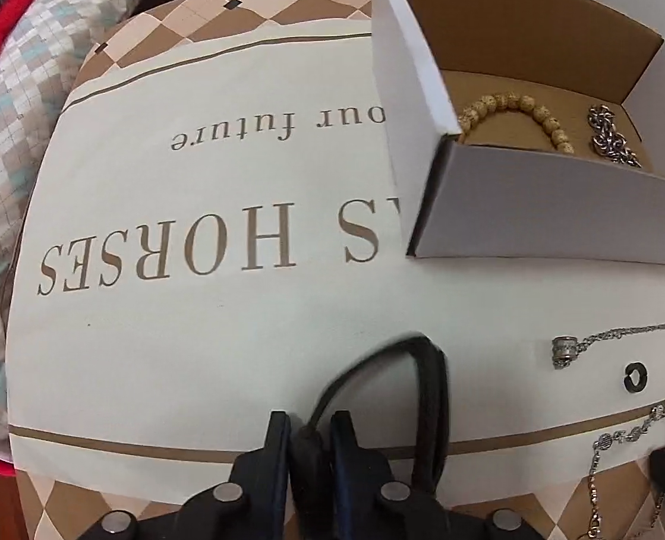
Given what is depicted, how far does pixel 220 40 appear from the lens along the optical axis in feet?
0.664

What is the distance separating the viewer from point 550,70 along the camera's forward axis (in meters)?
0.165

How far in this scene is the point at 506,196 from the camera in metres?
0.097

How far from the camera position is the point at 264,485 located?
7.6 cm

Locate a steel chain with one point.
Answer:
(608, 137)

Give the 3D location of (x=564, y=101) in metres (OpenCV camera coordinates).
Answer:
(0.139, -0.106, 0.170)

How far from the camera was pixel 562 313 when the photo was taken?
5.13 inches

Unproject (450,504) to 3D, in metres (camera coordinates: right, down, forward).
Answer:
(0.045, 0.084, 0.108)

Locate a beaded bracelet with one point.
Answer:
(513,113)

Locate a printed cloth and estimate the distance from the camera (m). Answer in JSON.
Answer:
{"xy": [198, 303], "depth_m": 0.140}

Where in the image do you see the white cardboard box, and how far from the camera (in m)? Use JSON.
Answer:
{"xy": [573, 214], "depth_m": 0.103}

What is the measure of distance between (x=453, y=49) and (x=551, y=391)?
0.173 metres

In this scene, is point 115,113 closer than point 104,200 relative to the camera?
No

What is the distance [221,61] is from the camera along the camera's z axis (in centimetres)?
19.3

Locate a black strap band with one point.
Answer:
(427, 392)

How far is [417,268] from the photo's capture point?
0.460 ft

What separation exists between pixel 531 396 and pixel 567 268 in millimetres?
58

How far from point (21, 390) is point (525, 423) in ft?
0.782

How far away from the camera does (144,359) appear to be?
133mm

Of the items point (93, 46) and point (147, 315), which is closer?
point (147, 315)

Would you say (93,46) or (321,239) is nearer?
(321,239)

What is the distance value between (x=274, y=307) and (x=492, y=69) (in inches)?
7.03
